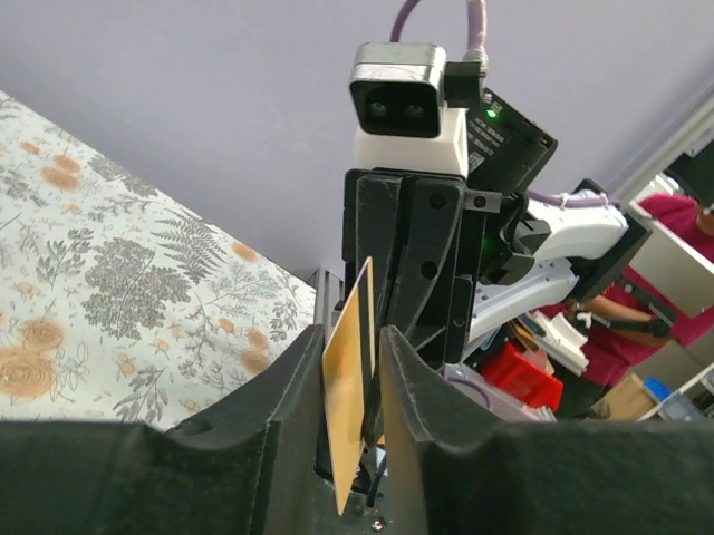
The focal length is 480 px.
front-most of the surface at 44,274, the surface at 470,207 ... The surface at 470,207.
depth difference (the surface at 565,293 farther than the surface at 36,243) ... 10.7 centimetres.
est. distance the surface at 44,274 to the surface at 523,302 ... 47.3 centimetres.
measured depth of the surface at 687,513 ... 3.0 centimetres.
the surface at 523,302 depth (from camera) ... 52.7 centimetres.
